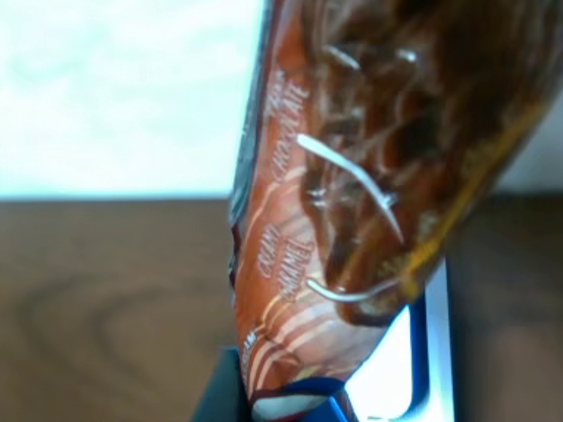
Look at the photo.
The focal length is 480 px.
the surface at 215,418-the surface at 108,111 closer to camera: The surface at 215,418.
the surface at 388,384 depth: 18.7 cm.
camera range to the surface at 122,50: 22.5 cm.
